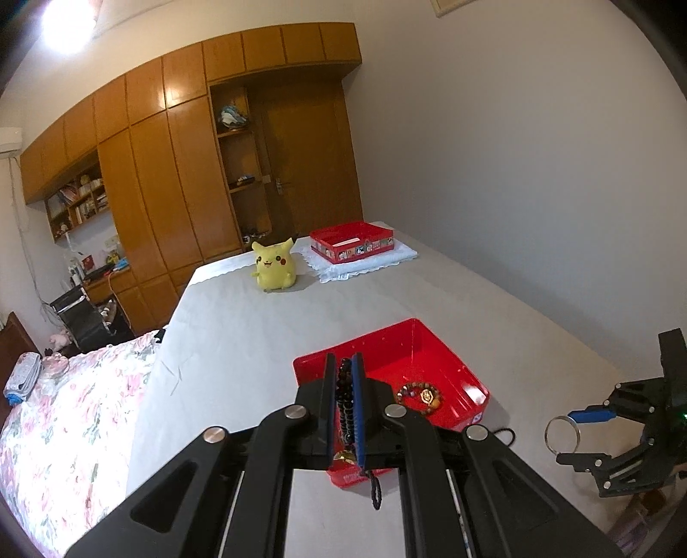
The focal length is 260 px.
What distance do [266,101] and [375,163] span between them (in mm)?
1313

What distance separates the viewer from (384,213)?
7.972 feet

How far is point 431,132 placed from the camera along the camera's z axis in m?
1.356

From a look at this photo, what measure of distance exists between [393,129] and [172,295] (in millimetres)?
2368

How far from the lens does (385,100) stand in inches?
64.90

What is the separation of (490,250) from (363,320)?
3.416ft

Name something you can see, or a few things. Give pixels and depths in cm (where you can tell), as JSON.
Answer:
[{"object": "brown bead bracelet", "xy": [423, 391]}, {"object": "red tin box", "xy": [459, 369], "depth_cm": 38.5}]

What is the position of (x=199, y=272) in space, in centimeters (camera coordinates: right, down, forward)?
(-67.4, -9.2, 110.1)

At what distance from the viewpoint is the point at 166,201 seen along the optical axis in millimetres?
1723

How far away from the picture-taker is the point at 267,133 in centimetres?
224.3

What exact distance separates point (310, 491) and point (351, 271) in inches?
25.58

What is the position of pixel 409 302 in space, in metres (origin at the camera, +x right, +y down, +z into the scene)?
(0.170, 0.025, 0.658)

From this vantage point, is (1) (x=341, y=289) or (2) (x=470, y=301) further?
(1) (x=341, y=289)

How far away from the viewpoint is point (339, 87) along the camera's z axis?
2230 mm

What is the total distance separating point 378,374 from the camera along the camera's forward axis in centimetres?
47.3

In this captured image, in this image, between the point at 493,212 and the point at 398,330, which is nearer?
the point at 398,330

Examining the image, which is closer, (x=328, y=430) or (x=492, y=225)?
(x=328, y=430)

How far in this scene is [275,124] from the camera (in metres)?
2.225
